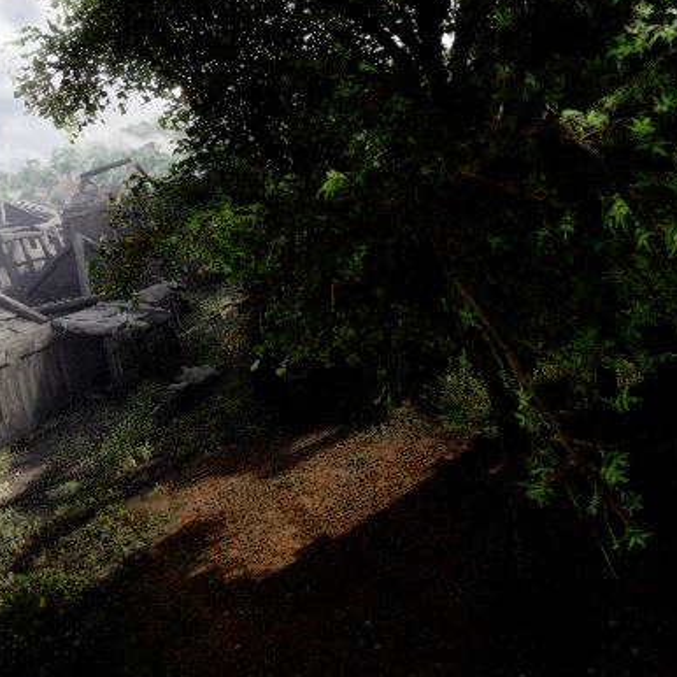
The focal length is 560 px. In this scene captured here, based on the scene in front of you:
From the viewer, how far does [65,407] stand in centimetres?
2093

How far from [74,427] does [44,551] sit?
758cm

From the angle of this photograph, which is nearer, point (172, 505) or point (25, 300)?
point (172, 505)

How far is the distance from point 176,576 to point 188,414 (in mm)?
7497

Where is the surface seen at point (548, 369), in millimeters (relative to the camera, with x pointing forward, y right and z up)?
(14089, 5095, -654)

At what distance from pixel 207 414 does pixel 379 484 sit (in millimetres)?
7453

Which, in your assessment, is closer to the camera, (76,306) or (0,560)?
(0,560)

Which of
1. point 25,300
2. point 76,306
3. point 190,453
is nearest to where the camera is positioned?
point 190,453

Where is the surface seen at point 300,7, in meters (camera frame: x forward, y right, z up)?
(6.68, -0.48, 4.26)

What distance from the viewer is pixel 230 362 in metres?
22.1

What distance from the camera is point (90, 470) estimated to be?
15.1 metres

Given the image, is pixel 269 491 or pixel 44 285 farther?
pixel 44 285

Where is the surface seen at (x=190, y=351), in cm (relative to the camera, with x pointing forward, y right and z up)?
(2428, -638, -44)

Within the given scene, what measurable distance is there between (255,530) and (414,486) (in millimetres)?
3168

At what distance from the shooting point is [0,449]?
17.8 m

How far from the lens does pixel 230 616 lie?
9279 millimetres

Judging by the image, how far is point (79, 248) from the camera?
2837 cm

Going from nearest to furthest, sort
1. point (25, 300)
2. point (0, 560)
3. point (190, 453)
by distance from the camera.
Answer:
1. point (0, 560)
2. point (190, 453)
3. point (25, 300)

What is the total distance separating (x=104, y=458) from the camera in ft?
50.7

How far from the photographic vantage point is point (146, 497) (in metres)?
13.4

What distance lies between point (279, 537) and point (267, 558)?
587 mm

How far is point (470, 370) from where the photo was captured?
51.7 ft

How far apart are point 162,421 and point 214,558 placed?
791 cm
